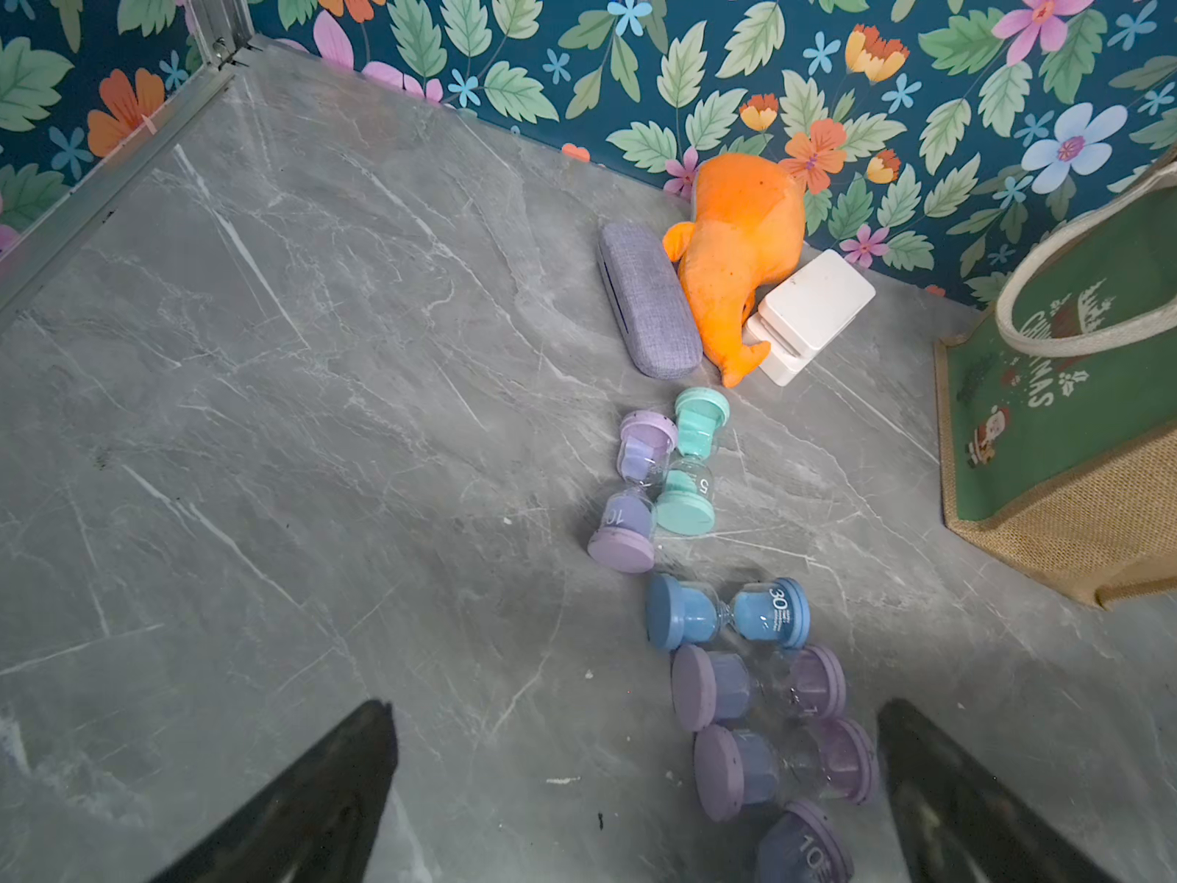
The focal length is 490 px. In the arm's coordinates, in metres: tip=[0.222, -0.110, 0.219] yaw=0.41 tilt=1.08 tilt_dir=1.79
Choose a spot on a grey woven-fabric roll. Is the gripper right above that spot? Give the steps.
Grey woven-fabric roll: at (650, 307)
Going straight down, the gripper lands at: (513, 763)
Error right in the image ≈ 0.062 m
Error up in the image ≈ 0.298 m
Image right, in the arm's axes = (cos(yaw), sin(yaw)) = (cos(0.41), sin(0.41)) = (0.917, 0.399)
Image up, in the arm's axes = (-sin(yaw), cos(yaw)) = (-0.399, 0.917)
Move = error right · image right + error up · image up = 0.062 · (0.917, 0.399) + 0.298 · (-0.399, 0.917) = (-0.062, 0.298) m
Goal = tip + move = (0.222, -0.110) + (-0.062, 0.298) = (0.160, 0.188) m
Length of the move = √((-0.062)² + 0.298²) = 0.304 m
Lined up (within 0.02 m)? 0.304 ≥ 0.02, so no
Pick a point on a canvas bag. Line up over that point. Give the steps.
Canvas bag: at (1156, 399)
Going straight down, the gripper lands at: (513, 763)
Error right in the image ≈ 0.372 m
Error up in the image ≈ 0.192 m
Image right, in the arm's axes = (cos(yaw), sin(yaw)) = (cos(0.41), sin(0.41)) = (0.917, 0.399)
Image up, in the arm's axes = (-sin(yaw), cos(yaw)) = (-0.399, 0.917)
Move = error right · image right + error up · image up = 0.372 · (0.917, 0.399) + 0.192 · (-0.399, 0.917) = (0.265, 0.324) m
Goal = tip + move = (0.222, -0.110) + (0.265, 0.324) = (0.487, 0.214) m
Length of the move = √(0.265² + 0.324²) = 0.419 m
Already lined up (within 0.02 m)? 0.419 ≥ 0.02, so no
